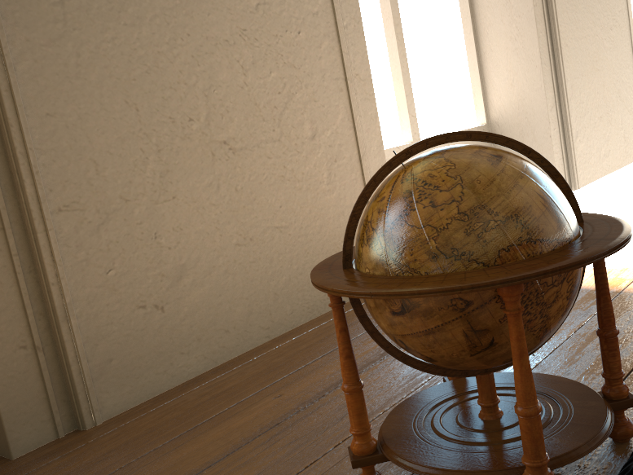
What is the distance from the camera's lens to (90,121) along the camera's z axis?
4582 millimetres

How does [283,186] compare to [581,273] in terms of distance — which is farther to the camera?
[283,186]

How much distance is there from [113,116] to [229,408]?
199cm

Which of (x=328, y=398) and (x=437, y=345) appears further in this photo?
(x=328, y=398)

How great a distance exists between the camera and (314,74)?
20.1 ft

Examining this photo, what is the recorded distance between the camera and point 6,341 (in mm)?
4249

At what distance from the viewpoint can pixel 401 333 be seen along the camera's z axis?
2723mm

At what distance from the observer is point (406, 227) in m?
2.59

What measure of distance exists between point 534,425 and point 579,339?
6.99 feet

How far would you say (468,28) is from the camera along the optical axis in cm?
1013

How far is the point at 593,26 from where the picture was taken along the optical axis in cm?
1084

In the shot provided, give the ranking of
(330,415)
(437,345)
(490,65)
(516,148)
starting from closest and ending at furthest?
(437,345)
(516,148)
(330,415)
(490,65)

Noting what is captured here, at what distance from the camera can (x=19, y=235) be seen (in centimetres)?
432

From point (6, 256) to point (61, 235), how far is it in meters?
0.32

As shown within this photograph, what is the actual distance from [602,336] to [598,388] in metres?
0.77

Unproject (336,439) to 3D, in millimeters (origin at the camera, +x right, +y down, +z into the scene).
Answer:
(100, 1022, 3655)

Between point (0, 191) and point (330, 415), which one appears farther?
point (0, 191)

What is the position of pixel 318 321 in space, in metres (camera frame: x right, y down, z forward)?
(0.02, 0.69, 5.91)

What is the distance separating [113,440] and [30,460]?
46cm

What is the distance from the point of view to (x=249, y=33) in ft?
18.4

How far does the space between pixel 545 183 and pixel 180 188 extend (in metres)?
3.01

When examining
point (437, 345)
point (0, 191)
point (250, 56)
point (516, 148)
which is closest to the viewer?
point (437, 345)

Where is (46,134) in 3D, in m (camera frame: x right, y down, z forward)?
(-1.60, -0.61, 4.37)
